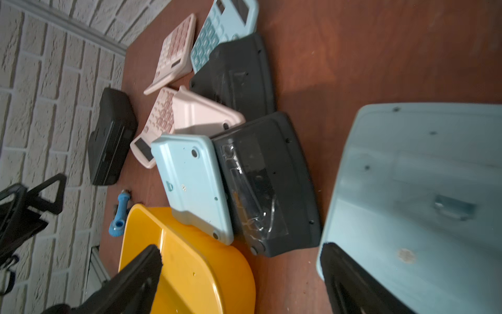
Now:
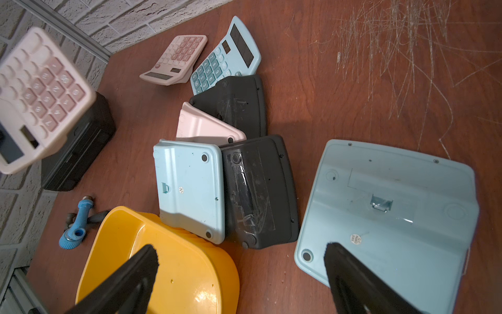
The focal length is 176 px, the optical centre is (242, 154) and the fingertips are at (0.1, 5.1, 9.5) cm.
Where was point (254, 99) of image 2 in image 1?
[255, 67]
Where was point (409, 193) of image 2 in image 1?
out of view
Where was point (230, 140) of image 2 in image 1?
[226, 126]
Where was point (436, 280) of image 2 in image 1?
out of view
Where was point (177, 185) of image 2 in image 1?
[179, 183]
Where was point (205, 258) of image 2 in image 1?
[203, 264]
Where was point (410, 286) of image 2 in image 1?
out of view
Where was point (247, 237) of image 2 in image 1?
[255, 243]
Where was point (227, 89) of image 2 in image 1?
[220, 60]
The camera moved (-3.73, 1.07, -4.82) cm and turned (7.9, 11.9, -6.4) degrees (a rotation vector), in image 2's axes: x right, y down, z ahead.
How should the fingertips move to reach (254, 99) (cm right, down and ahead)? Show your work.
In image 1: (255, 67)
Lens distortion: small
Corrected for the turn = (255, 67) rotated by (-7.9, -11.9, 6.4) degrees = (226, 95)
Shift in x = 226 - 254 = -28 px
Pixels from centre = 226 - 242 = -16 px
Depth = (focal length · move right - pixels from centre · move ahead) / shift = (176 · (-3.73) - (-16) · (-4.82)) / (-28) = (-656.48 - 77.12) / (-28) = -733.6 / (-28) = 26.2 cm
Right of the camera ≈ 1.7 cm
Down from the camera ≈ -7.5 cm
Offset = (right, down, depth) - fingertips = (1.7, -7.5, 26.2) - (0.1, 5.1, 9.5) = (1.6, -12.6, 16.7) cm
Between the fingers? no
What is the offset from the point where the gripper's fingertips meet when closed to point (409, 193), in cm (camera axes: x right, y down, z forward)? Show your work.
In image 1: out of view, so can't triangulate
Depth by eye ≈ 15.8 cm
Right of the camera ≈ 15.0 cm
Down from the camera ≈ 3.3 cm
Offset = (right, down, depth) - fingertips = (15.0, 3.3, 15.8) - (0.1, 5.1, 9.5) = (14.9, -1.8, 6.3) cm
Between the fingers? no
